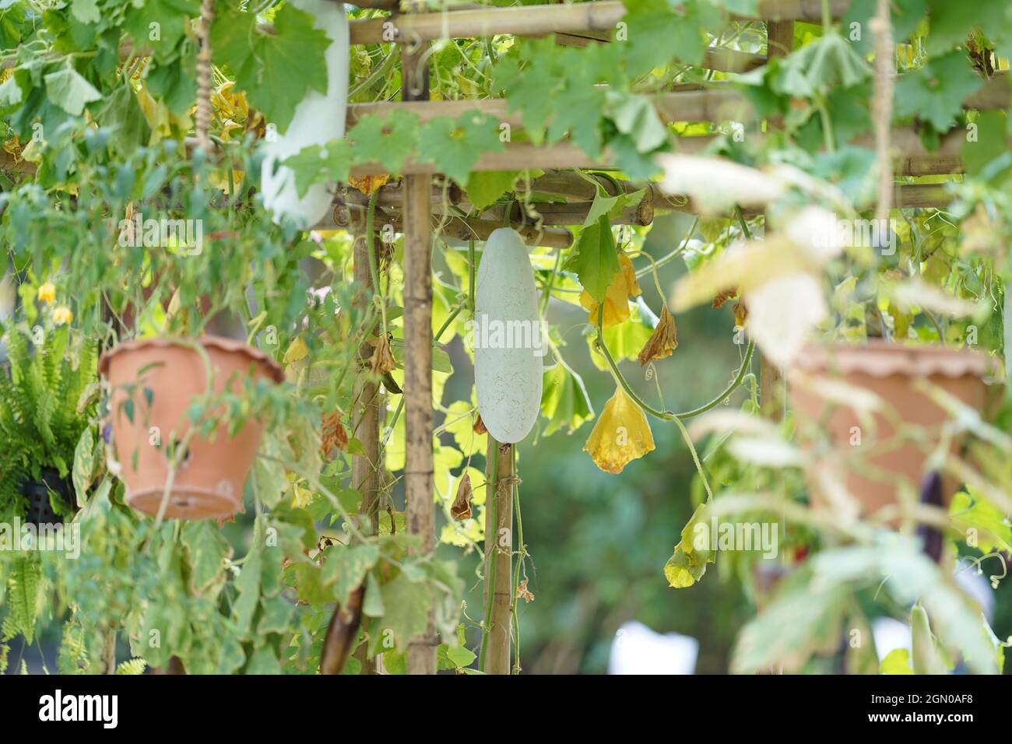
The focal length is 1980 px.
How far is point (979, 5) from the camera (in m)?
2.754
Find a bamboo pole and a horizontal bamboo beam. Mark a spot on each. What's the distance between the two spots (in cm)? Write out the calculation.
Bamboo pole: at (416, 350), depth ≈ 306.5 cm
Horizontal bamboo beam: at (514, 120), depth ≈ 301.9 cm
Gap in the image plane ≈ 38.4 cm
Depth gap = 306.5 - 301.9 = 4.6 cm
Total distance = √(gap in the image plane² + depth gap²) = √(38.4² + 4.6²) = 38.7 cm
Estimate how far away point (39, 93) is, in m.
3.169
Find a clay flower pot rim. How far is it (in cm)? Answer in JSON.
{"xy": [894, 359], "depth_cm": 250.4}
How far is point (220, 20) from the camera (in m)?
3.055
